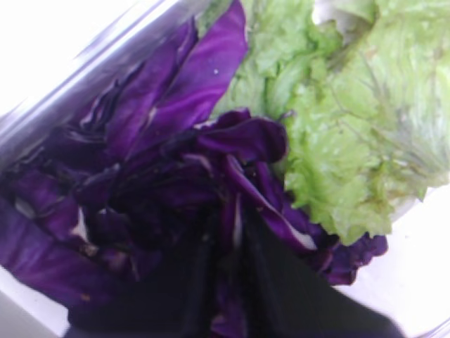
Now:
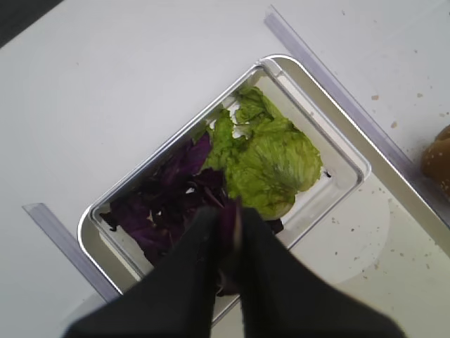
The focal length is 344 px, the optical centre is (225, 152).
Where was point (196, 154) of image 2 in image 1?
[207, 68]
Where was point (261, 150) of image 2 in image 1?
[383, 67]
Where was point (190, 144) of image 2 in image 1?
[191, 34]
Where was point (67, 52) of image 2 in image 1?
out of view
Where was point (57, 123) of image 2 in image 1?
out of view
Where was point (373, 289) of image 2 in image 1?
out of view
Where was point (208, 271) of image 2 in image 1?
on the gripper
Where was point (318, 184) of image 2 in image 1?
out of view
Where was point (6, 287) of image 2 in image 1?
out of view
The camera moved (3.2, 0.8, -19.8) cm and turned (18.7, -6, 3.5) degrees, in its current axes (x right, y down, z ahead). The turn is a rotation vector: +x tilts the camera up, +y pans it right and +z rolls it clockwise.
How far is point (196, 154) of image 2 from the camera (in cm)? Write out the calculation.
In image 1: (207, 68)
Lens distortion: small
Corrected for the turn = (207, 68) rotated by (-18.7, 6, -3.5) degrees = (242, 182)
Shift in x = 242 - 196 = 46 px
Pixels from centre = 242 - 225 = 17 px
Depth = (focal length · move right - pixels from centre · move ahead) / shift = (344 · 3.2 - 17 · (-19.8)) / 46 = (1100.8 - (-336.6)) / 46 = 1437.4 / 46 = 31.2 cm
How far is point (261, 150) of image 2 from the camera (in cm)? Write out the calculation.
In image 1: (383, 67)
Lens distortion: small
Corrected for the turn = (383, 67) rotated by (-18.7, 6, -3.5) degrees = (421, 169)
Shift in x = 421 - 261 = 160 px
Pixels from centre = 421 - 225 = 196 px
Depth = (focal length · move right - pixels from centre · move ahead) / shift = (344 · 3.2 - 196 · (-19.8)) / 160 = (1100.8 - (-3880.8)) / 160 = 4981.6 / 160 = 31.1 cm
